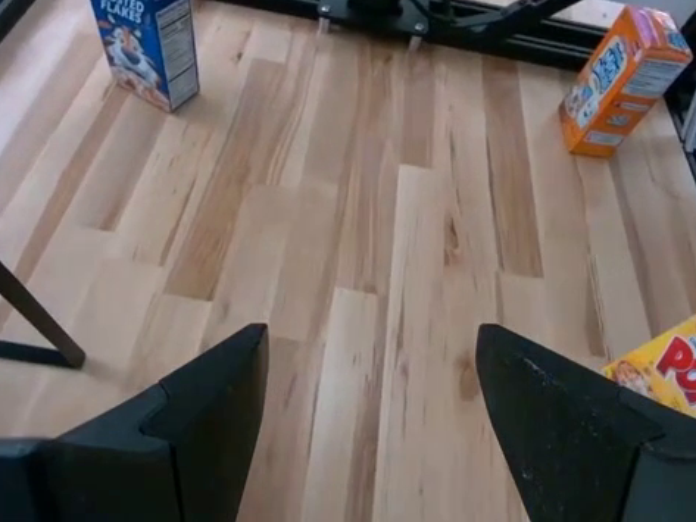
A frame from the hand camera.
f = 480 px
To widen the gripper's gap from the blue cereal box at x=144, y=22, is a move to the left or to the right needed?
Right.

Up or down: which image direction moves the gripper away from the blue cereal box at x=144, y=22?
Down.

